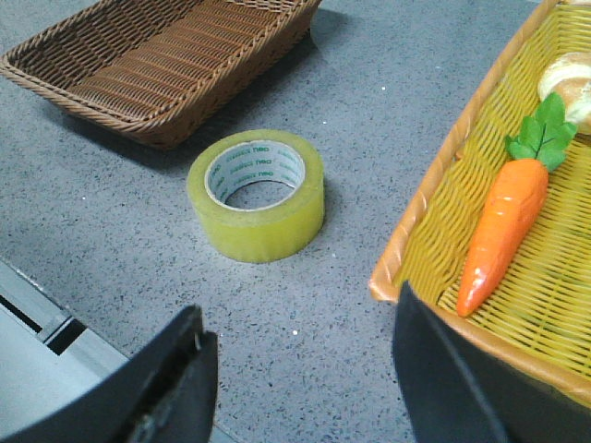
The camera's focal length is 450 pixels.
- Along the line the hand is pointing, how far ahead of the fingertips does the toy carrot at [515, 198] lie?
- About 8.6 inches, forward only.
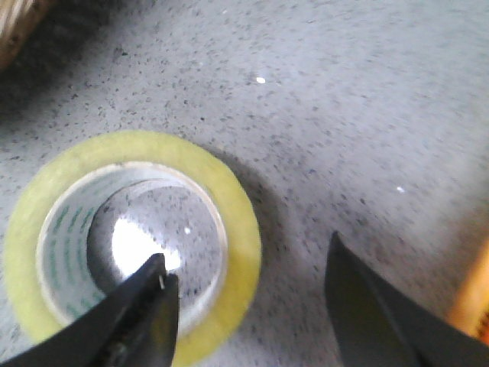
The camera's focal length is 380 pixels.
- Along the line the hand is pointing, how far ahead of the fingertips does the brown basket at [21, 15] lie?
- About 3.2 inches, forward only.
